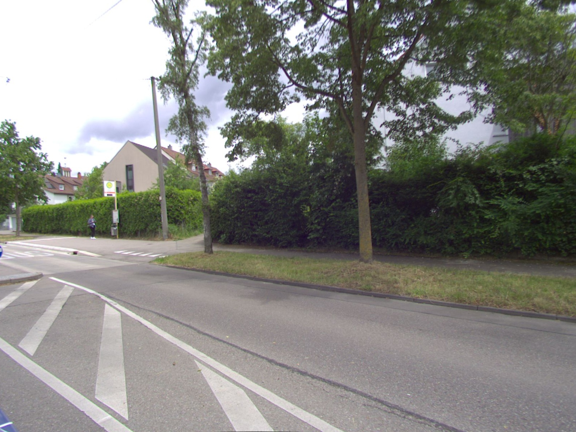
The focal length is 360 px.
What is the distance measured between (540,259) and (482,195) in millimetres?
2087

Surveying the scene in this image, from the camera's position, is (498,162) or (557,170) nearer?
(557,170)

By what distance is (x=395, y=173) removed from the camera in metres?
12.4

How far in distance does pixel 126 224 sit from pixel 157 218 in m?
4.02

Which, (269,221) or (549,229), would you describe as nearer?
(549,229)

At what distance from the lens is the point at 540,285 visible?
706 cm

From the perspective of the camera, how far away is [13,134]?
30.0 m

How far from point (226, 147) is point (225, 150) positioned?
0.50 feet

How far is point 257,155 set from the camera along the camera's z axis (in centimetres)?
1505

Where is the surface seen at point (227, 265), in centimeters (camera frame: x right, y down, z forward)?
(-192, 152, 1127)

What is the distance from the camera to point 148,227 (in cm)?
2187

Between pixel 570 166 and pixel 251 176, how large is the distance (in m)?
11.0

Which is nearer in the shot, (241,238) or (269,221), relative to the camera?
(269,221)

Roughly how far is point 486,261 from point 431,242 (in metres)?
1.47

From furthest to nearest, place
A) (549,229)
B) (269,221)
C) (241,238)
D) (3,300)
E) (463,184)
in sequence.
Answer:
(241,238) → (269,221) → (463,184) → (549,229) → (3,300)

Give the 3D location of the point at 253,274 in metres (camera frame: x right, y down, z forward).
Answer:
(-0.93, 1.56, 9.79)

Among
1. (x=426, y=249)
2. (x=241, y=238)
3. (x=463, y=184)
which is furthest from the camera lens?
(x=241, y=238)

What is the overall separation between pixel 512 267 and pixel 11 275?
15626mm

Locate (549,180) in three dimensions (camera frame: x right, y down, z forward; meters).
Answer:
(6.58, -0.86, 9.59)

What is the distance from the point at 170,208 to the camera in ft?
69.9

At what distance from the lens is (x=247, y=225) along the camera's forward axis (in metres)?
15.3

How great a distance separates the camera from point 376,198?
495 inches

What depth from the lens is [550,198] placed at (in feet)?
31.4
